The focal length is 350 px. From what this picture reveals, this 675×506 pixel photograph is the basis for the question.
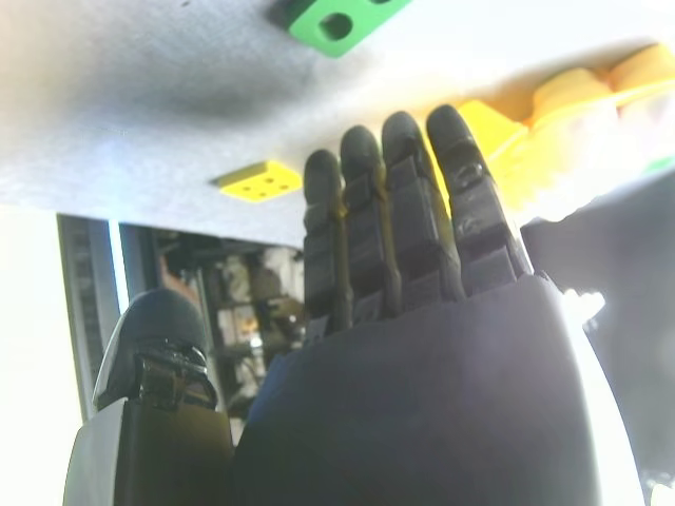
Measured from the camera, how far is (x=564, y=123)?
0.603 feet

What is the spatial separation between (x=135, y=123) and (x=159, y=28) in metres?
0.056

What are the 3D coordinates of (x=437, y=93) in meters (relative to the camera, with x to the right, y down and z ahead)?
(0.040, -0.094, 0.184)

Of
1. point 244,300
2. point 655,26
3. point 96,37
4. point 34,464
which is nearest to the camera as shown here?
point 96,37

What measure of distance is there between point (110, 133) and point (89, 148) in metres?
0.017

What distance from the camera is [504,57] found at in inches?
6.58

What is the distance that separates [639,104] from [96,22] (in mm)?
239

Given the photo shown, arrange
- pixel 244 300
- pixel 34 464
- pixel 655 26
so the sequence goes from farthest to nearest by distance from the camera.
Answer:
pixel 244 300, pixel 34 464, pixel 655 26

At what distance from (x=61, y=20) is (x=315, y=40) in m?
0.076

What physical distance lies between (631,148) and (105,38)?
24.3cm

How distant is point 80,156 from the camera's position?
0.165 m

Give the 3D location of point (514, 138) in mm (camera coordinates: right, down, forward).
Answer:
(80, -69, 182)

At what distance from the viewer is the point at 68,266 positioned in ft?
1.145

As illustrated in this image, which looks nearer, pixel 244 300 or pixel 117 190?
pixel 117 190

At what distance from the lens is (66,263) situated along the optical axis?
1.143ft

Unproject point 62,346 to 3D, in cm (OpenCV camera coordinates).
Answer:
(-29.6, 7.6, 33.9)

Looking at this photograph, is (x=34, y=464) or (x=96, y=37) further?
(x=34, y=464)

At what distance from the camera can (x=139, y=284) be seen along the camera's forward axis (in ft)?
1.299

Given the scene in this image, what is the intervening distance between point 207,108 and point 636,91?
0.210m

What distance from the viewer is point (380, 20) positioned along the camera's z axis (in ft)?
0.387

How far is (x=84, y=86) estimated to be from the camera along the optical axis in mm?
124

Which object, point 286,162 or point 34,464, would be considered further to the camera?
point 34,464

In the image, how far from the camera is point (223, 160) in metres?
0.201
